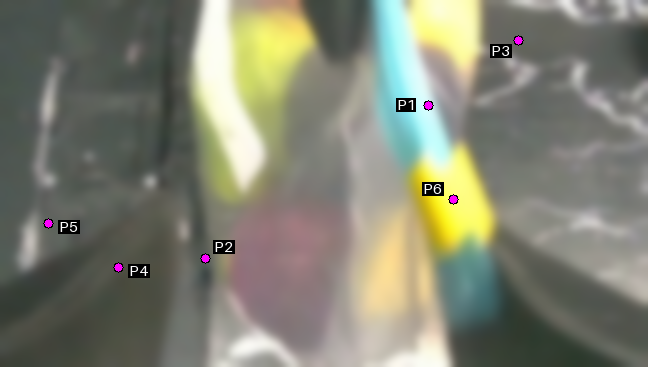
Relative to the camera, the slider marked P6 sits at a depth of 4.2 inches.
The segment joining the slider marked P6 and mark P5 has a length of 12.2 inches.
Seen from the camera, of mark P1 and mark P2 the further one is mark P2.
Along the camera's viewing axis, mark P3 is 15.5 inches out.
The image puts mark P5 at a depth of 14.5 inches.
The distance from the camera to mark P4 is 3.9 inches.
